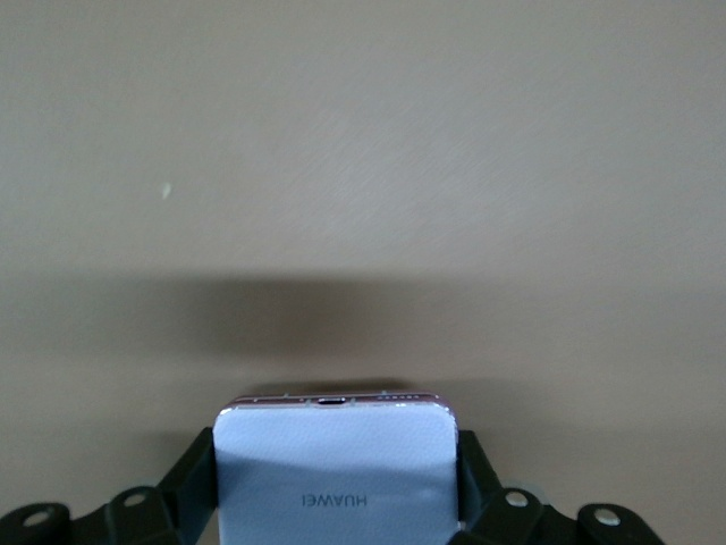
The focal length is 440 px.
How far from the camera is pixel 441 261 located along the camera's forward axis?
0.543ft

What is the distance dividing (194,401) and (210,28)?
0.445 feet

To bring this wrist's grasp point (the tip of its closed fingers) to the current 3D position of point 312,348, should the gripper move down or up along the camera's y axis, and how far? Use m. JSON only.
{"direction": "up", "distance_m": 0.036}

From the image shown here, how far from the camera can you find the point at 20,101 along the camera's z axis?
154mm

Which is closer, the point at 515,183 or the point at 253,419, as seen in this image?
the point at 253,419

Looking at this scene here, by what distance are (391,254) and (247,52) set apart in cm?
8.9

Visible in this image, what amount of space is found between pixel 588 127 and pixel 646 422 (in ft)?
0.39

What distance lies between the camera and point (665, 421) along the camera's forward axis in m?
0.17

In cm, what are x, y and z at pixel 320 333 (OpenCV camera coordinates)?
(-1.7, 2.1, 16.6)

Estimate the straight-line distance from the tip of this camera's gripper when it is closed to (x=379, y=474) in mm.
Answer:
38

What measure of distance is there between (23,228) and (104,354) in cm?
5.4

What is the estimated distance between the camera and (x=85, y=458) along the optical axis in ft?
0.55

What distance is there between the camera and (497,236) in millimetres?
165

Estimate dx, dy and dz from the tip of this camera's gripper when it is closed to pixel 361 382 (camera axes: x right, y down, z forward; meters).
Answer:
(0.008, -0.022, 0.004)

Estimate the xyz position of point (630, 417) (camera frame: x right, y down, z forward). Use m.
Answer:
(0.105, 0.056, 0.173)

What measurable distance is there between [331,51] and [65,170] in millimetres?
105

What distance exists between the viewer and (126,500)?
0.11 meters

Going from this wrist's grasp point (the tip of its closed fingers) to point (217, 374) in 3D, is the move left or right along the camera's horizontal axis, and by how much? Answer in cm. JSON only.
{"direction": "left", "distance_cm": 4.6}

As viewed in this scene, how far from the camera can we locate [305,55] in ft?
0.51

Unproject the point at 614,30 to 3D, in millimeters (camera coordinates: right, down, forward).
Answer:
(91, -91, 160)

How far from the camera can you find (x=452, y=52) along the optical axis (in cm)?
15.8

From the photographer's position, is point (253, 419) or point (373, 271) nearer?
point (253, 419)

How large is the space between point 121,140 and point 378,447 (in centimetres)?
13.8

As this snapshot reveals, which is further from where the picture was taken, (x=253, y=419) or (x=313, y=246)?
(x=313, y=246)

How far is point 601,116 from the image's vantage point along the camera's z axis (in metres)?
0.16
